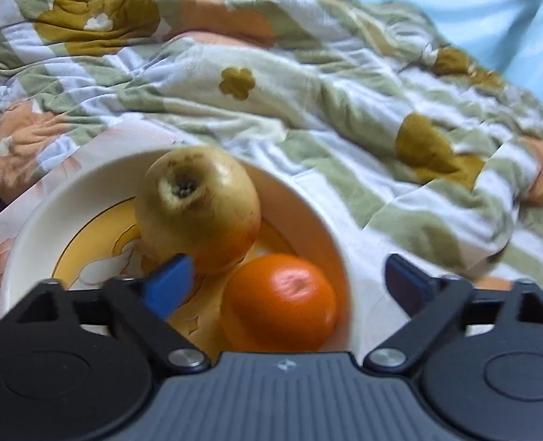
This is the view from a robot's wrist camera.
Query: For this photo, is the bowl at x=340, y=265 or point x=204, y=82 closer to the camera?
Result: the bowl at x=340, y=265
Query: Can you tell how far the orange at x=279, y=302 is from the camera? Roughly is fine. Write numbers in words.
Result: fifteen centimetres
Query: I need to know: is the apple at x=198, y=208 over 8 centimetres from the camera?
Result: yep
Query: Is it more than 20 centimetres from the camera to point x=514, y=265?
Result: yep
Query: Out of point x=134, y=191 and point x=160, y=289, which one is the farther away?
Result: point x=134, y=191
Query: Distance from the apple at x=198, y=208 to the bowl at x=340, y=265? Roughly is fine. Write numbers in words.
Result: eight centimetres
